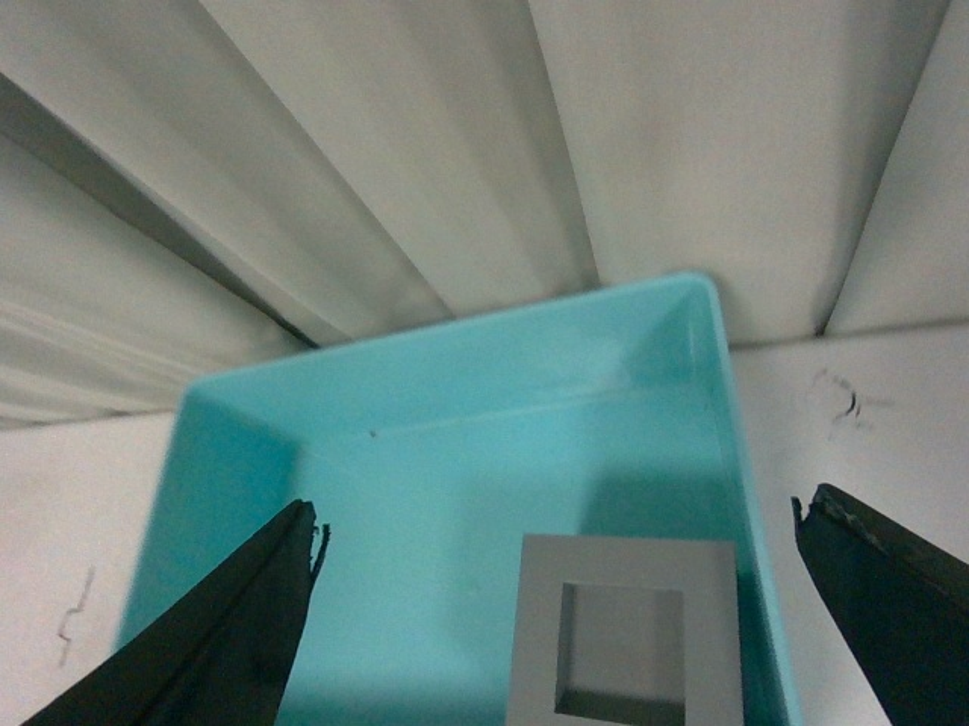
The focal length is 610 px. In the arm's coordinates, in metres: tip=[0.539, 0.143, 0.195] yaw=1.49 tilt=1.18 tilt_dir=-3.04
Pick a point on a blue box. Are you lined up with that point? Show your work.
Blue box: at (577, 415)
Where the gripper would land, going straight down: (678, 670)
Offset right in the image ≈ -0.043 m
Offset up in the image ≈ 0.155 m
Image right, in the arm's axes = (cos(yaw), sin(yaw)) = (cos(1.49), sin(1.49)) = (0.081, 0.997)
Image up, in the arm's axes = (-sin(yaw), cos(yaw)) = (-0.997, 0.081)
Move = offset right · image right + offset up · image up = -0.043 · (0.081, 0.997) + 0.155 · (-0.997, 0.081) = (-0.158, -0.030) m
Goal = tip + move = (0.539, 0.143) + (-0.158, -0.030) = (0.381, 0.113) m
Length of the move = √((-0.158)² + (-0.030)²) = 0.161 m
Lined up (within 0.02 m)? 0.161 ≥ 0.02, so no
